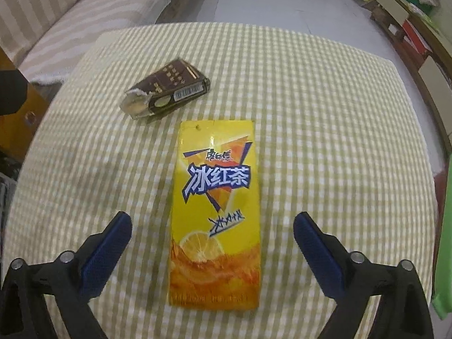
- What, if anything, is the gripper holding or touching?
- Nothing
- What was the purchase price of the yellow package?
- The purchase price cannot be determined from the photo.
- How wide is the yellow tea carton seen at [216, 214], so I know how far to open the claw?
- Approximately 5.4 cm
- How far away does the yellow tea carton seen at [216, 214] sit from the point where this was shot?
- Approximately 11.9 cm
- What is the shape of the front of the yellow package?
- A tall rectangle
